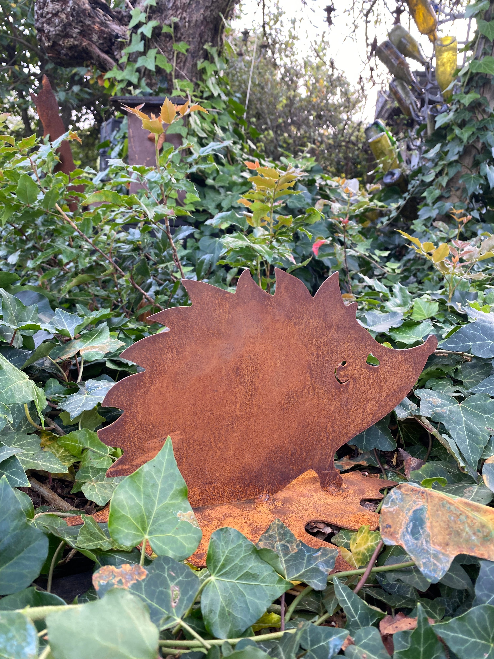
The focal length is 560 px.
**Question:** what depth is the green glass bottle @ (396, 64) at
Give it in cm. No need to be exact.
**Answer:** Maybe 193 centimeters.

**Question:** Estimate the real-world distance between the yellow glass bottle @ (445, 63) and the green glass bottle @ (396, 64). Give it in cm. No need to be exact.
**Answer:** ~21 centimeters

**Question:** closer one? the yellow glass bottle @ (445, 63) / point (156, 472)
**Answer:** Point (156, 472) is nearer.

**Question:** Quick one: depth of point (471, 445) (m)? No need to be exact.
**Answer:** 0.58 meters or so.

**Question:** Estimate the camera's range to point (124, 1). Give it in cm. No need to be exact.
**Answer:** Estimated at 169 centimeters.

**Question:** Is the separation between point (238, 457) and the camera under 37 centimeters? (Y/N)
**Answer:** N

